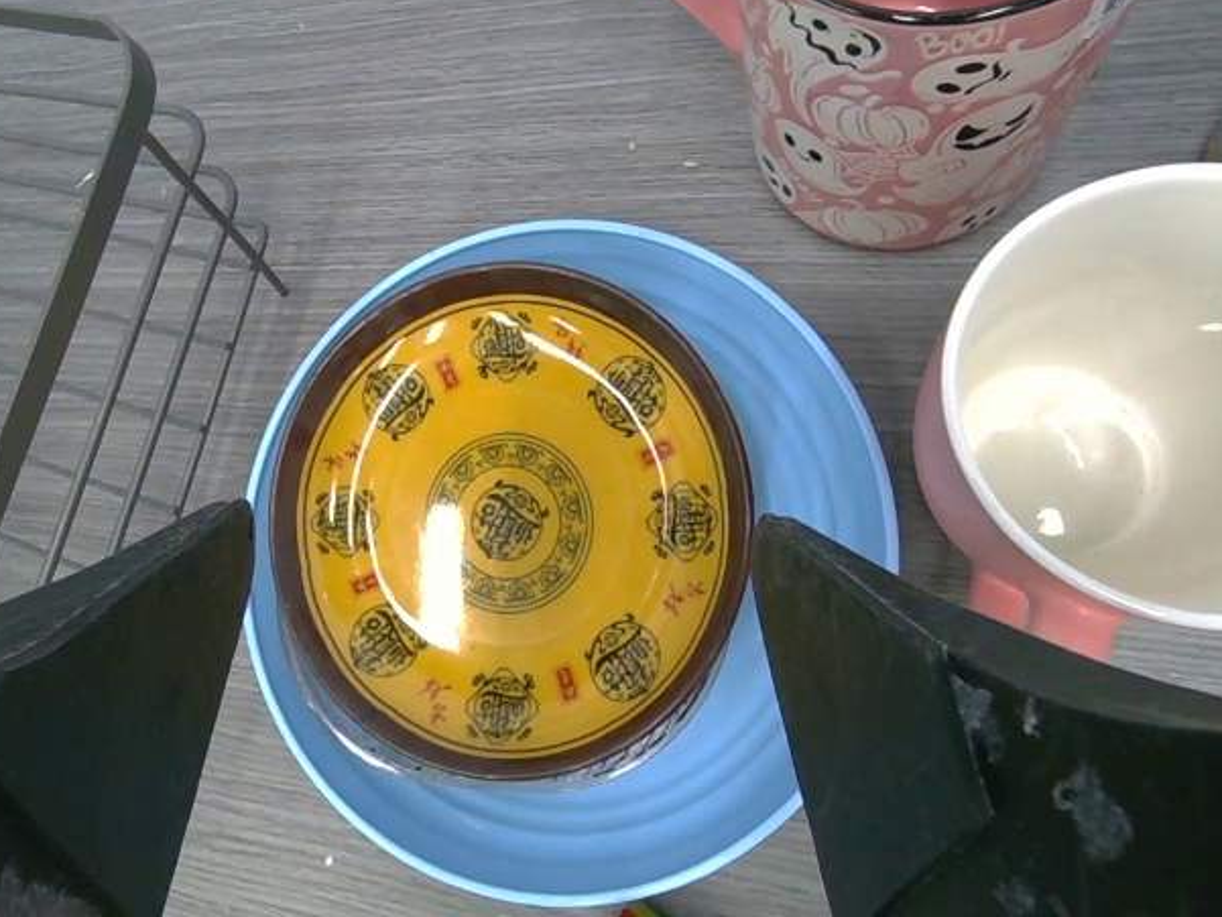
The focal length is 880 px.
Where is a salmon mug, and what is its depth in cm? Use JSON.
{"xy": [918, 47], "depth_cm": 16.8}
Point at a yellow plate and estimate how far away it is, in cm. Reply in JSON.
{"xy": [511, 511], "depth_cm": 27.0}
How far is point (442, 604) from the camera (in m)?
0.273
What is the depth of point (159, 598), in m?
0.113
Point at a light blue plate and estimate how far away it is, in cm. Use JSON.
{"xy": [619, 840], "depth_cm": 24.0}
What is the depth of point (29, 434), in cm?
22.0
